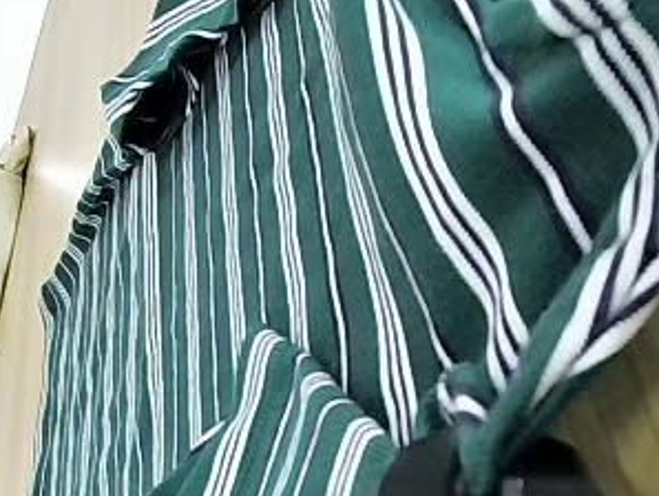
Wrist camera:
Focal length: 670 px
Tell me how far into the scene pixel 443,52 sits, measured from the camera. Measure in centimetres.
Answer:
About 13.0 centimetres from the camera.
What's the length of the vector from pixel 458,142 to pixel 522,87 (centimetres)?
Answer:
Close to 1.5 centimetres.
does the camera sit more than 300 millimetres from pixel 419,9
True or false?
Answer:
False.
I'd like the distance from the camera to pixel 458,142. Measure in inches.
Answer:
Maybe 4.6 inches.
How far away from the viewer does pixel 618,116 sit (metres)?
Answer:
Roughly 0.089 metres from the viewpoint.
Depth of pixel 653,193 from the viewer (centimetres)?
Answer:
About 7.8 centimetres from the camera.
